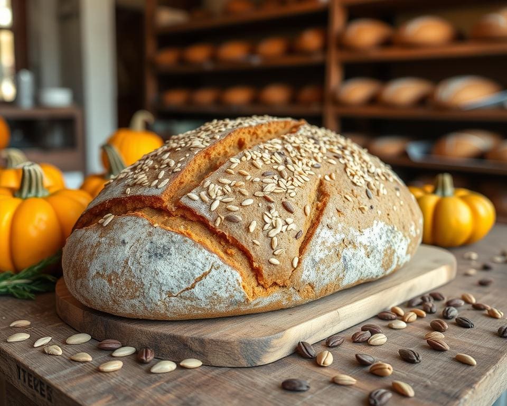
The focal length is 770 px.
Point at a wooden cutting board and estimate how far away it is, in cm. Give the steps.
Location: (268, 324)
Endpoints: (65, 321), (455, 274)
Apparent size = √((455 − 65)² + (321 − 274)²) = 393 px
True size ≈ 30.2 cm
Distance from the camera = focal length × true size / apparent size = 770 × 30.2 / 393 = 59.2 cm
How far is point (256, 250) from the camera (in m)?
0.59
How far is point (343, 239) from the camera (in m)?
0.62
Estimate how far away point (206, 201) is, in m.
0.60
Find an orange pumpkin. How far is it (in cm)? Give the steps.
Location: (453, 213)
Endpoints: (409, 188), (489, 229)
Apparent size = √((489 − 409)² + (229 − 188)²) = 90 px
True size ≈ 9.5 cm
Distance from the camera = focal length × true size / apparent size = 770 × 9.5 / 90 = 81.3 cm
